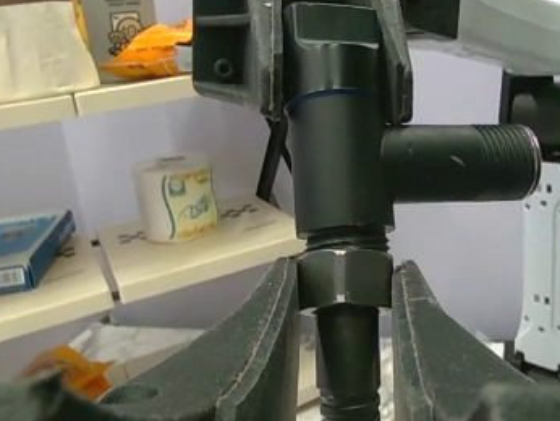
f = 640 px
From where this photo was taken, how far away is pixel column 135, row 402?
approximately 73 mm
Checking: how far is pixel column 481, row 51 from my camera right now?
approximately 415 mm
Estimate how far from the lens pixel column 512, row 10 is.
approximately 411 mm
What's the range from the camera to pixel column 543, row 123?
approximately 502 mm
Can you tell how far pixel column 421, row 420 is from the camera?
approximately 67 mm
What is the depth value of pixel column 355, row 25?
approximately 158 mm
If I drew a straight line from pixel column 395, row 187 to pixel column 355, row 25, how long would it be?
approximately 43 mm
